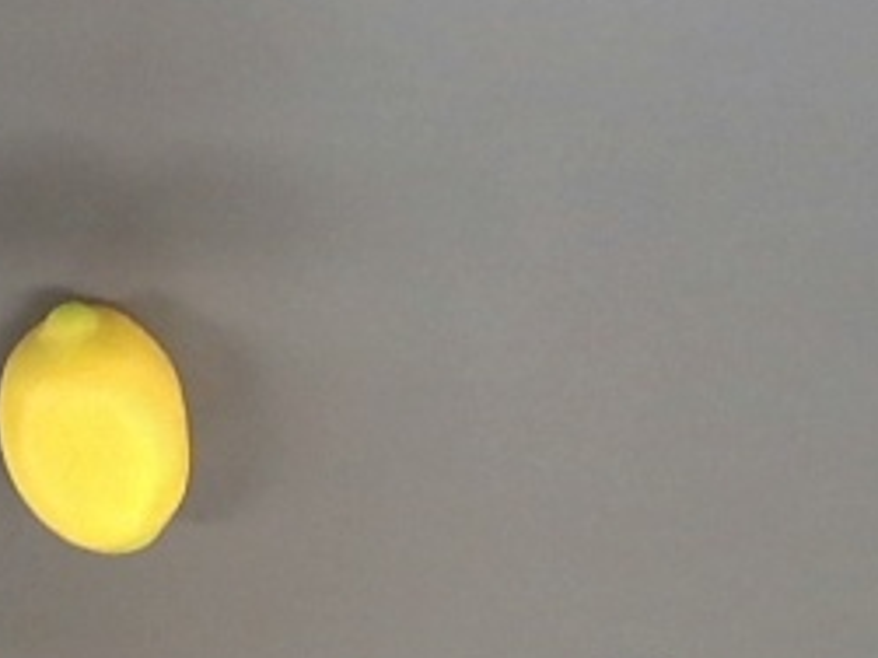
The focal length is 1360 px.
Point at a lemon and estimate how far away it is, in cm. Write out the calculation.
Position in the image: (96, 425)
Edge pixels: (94, 302), (94, 551)
Size in the image = 551 - 302 = 249 px
Actual size ≈ 8.5 cm
Distance = focal length * actual size / size in the image = 1360 * 8.5 / 249 = 46.4 cm
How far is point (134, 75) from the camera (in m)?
0.464
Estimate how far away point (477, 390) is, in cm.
49.5
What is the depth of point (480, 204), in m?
0.475
